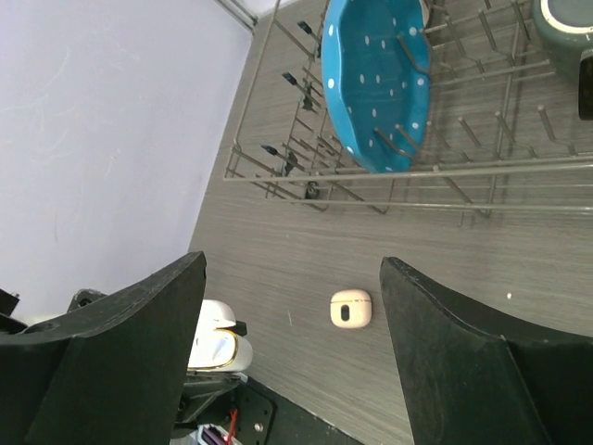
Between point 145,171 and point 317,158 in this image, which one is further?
point 145,171

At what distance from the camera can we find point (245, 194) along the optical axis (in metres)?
0.659

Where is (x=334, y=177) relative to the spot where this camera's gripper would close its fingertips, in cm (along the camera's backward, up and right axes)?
(-15.8, 5.5, 3.4)

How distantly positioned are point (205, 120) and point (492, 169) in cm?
70.4

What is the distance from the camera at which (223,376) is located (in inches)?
8.57

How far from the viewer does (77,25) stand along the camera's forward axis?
62.3 centimetres

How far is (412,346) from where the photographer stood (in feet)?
0.358

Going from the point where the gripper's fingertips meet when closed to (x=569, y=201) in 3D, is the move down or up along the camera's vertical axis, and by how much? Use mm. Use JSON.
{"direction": "up", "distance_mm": 37}

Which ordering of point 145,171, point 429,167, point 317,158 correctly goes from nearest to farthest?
1. point 429,167
2. point 317,158
3. point 145,171

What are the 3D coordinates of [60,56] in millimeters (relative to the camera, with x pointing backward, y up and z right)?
(-609, 281, -403)

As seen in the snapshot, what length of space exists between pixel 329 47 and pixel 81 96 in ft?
1.829

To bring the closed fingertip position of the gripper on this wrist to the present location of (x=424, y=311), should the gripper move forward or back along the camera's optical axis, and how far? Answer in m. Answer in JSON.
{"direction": "back", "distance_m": 0.050}

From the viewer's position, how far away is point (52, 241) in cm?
62.7

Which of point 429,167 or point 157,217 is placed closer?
point 429,167

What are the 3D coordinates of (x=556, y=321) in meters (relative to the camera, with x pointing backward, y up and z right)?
(-0.312, -0.086, 0.225)

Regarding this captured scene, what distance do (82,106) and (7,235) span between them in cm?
25.1

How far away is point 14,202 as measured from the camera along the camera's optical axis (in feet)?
1.915

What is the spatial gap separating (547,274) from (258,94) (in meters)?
0.588

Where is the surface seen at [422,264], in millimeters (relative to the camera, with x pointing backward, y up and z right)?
(-406, -48, 139)

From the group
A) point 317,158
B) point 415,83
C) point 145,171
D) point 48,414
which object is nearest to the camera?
point 48,414

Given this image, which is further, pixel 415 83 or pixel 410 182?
pixel 410 182

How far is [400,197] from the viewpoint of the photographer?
448 millimetres

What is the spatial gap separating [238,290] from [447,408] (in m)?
0.534

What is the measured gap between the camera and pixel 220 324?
21.6cm

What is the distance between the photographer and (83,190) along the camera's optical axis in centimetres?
65.5

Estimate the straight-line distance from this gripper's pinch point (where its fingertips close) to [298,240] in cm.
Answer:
39.0

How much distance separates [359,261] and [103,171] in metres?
0.513
